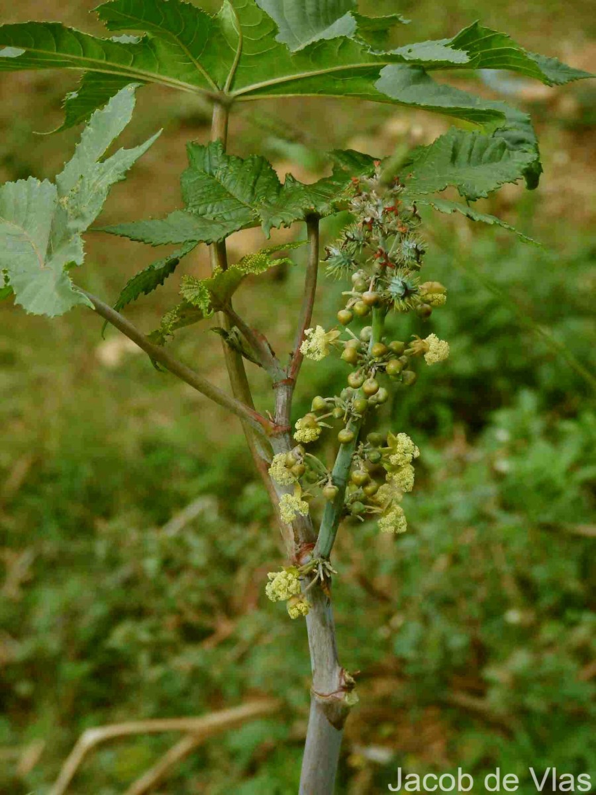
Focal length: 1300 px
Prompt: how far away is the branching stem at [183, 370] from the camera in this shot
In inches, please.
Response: About 26.0 in

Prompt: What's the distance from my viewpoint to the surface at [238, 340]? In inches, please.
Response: About 26.5 in

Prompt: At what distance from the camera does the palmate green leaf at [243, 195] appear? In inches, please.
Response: About 27.1 in

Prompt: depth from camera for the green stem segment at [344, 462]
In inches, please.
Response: About 24.9 in

